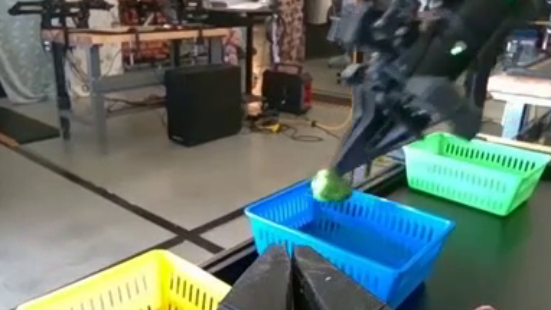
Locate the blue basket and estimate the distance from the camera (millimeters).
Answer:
[365, 237], 463 millimeters

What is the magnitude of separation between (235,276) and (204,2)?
4119mm

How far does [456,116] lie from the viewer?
33.2cm

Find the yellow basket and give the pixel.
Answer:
(118, 303)

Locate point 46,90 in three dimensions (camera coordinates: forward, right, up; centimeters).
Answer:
(473.1, -235.4, 66.7)

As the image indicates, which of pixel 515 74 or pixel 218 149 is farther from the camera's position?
pixel 218 149

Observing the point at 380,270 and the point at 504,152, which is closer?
the point at 380,270

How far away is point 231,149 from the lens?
3.663 metres

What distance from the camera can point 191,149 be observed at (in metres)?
3.629

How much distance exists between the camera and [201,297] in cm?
31.2

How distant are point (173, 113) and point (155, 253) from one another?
354.8 centimetres

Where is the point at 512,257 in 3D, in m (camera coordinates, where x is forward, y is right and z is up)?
(0.466, 0.234, -0.102)

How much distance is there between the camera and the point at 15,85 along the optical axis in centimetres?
453.2

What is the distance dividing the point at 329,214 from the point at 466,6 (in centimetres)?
22.6

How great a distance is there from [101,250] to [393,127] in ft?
6.643

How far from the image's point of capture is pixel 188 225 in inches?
94.99

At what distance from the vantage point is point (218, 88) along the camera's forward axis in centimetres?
380.8

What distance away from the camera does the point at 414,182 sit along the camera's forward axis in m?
0.621
